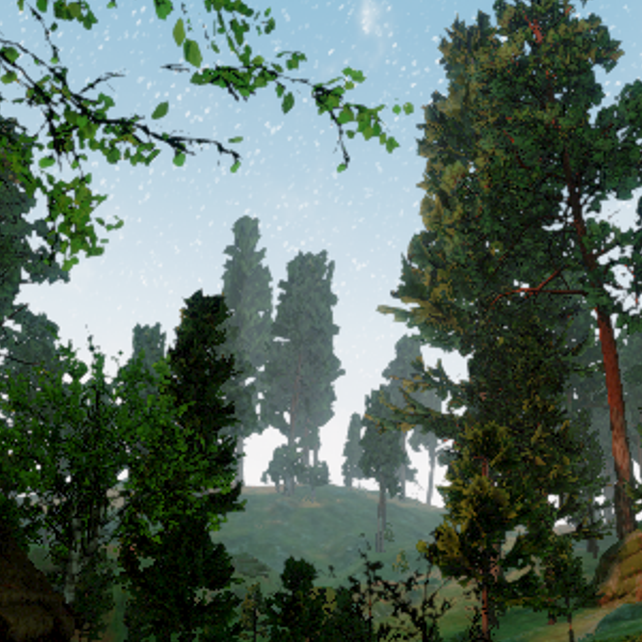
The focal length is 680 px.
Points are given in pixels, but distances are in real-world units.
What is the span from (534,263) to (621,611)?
37.7 meters

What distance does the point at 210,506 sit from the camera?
29841 millimetres

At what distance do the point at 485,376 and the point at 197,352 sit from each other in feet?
102

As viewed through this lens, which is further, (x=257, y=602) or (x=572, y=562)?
(x=257, y=602)

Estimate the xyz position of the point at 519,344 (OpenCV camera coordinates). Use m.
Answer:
(17.89, 2.74, 63.87)

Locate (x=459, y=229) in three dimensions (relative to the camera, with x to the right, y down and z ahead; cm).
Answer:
(1256, -771, 6625)

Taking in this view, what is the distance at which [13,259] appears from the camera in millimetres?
66466

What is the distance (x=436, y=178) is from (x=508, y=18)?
1596cm

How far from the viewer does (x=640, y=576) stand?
167 ft

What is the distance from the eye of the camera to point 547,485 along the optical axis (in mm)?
53005

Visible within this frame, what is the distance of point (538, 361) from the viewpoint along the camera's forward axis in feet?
188

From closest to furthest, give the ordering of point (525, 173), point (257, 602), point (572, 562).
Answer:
point (572, 562), point (257, 602), point (525, 173)

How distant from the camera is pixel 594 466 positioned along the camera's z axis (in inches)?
2930

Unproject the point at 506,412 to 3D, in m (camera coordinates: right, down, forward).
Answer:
(15.84, 8.36, 59.25)

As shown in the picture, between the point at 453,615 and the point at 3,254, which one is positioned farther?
the point at 3,254

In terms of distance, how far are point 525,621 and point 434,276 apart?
3779 centimetres

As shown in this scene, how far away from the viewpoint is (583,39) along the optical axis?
6828 cm

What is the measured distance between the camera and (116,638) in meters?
58.3

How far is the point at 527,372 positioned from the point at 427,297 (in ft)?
74.9

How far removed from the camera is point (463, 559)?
28.6 meters

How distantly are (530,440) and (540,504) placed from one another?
30022 mm

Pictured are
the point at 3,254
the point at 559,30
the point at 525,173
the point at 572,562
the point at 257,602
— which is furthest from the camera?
the point at 559,30
